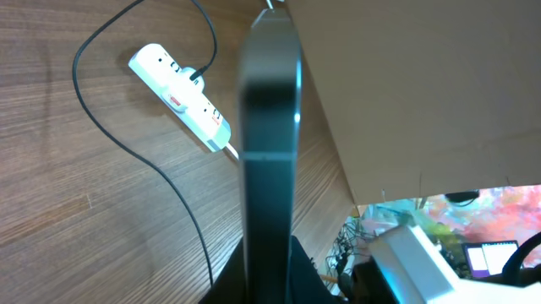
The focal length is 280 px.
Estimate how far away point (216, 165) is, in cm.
51.4
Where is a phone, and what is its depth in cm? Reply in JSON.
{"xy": [270, 119], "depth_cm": 4.8}
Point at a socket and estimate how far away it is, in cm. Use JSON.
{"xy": [182, 94], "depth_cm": 41.5}
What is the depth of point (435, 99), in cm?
74.4
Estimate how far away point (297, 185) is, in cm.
71.3
